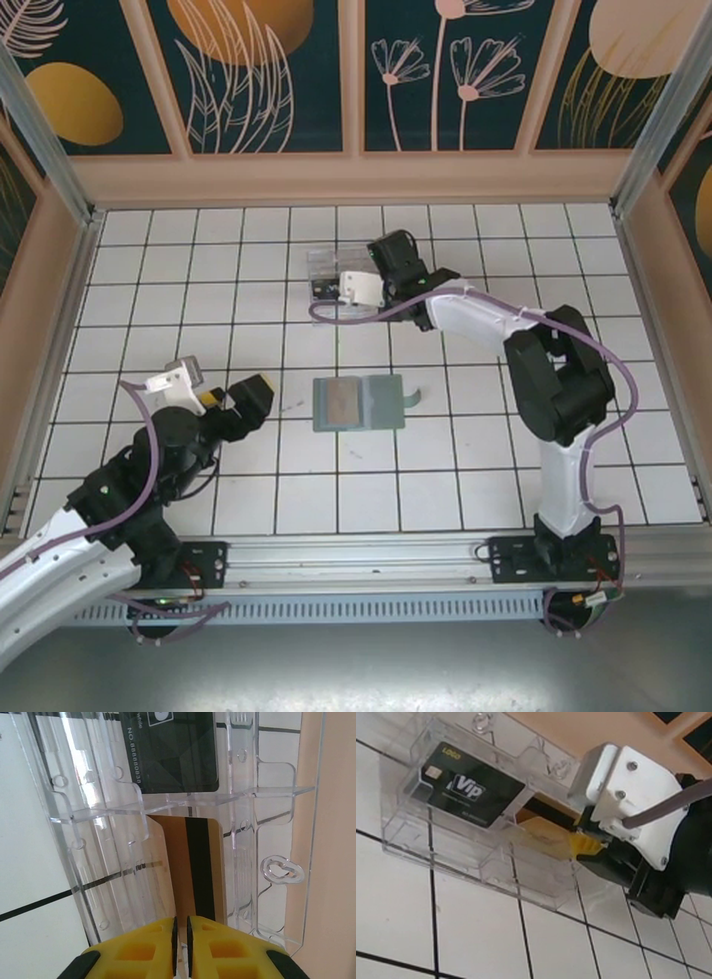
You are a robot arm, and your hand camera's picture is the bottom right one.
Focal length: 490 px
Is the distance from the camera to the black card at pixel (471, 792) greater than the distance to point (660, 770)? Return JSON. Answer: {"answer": true}
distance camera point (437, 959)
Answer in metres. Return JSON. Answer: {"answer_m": 0.339}
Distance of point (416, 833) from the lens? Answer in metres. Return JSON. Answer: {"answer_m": 0.395}
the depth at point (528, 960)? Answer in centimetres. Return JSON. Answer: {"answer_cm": 41.4}
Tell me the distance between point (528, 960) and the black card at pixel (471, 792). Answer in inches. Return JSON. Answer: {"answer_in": 5.9}
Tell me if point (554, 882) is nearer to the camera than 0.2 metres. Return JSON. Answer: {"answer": false}
